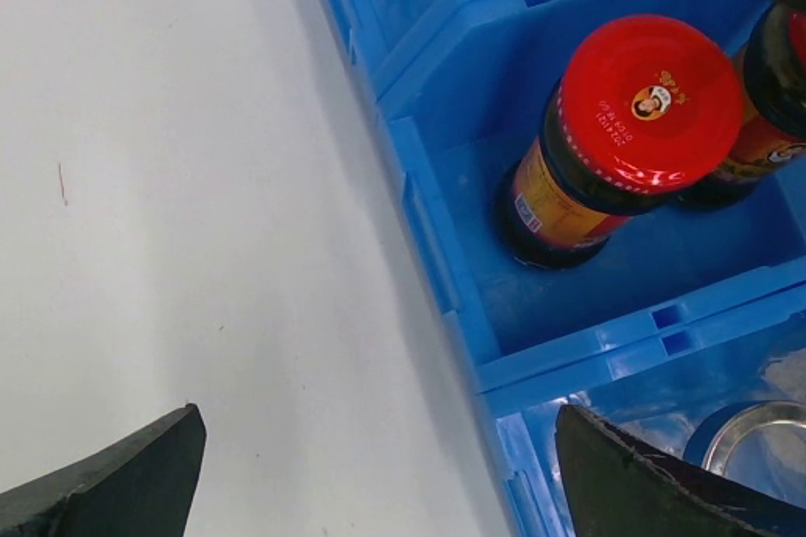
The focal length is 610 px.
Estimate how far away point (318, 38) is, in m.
0.364
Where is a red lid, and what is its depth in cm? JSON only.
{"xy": [651, 98], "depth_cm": 21.8}
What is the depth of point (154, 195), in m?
0.344
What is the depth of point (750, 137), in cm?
27.3
